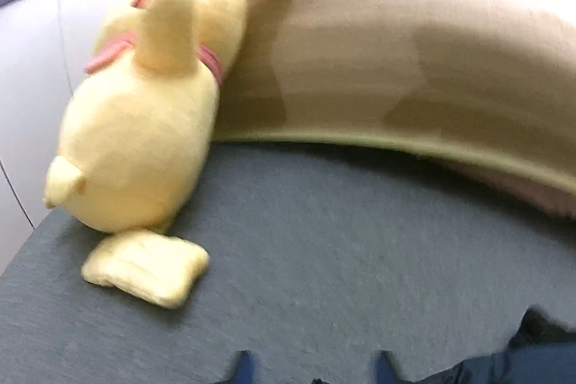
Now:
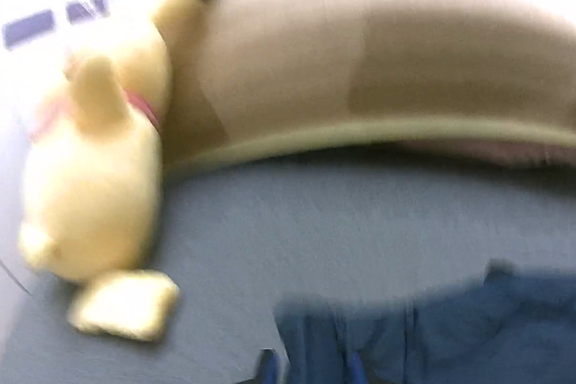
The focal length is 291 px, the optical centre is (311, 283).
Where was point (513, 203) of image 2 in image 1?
[547, 250]
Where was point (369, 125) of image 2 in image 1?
[431, 141]
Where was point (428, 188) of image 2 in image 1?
[472, 217]
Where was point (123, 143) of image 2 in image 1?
[184, 94]
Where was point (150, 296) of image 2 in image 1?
[178, 261]
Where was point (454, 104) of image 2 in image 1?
[516, 142]
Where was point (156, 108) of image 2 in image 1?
[222, 66]
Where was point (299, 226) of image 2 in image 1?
[344, 224]
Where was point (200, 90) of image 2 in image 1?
[271, 63]
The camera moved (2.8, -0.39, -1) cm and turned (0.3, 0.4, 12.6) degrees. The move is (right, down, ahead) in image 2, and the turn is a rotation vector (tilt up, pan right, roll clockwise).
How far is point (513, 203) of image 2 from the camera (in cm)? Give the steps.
Same point in image 1: (547, 250)
Lens distortion: too large to triangulate
Depth by eye ≈ 28.7 cm
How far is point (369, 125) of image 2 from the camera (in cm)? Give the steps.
Same point in image 1: (431, 141)
Lens distortion: too large to triangulate
Depth by eye ≈ 27.5 cm
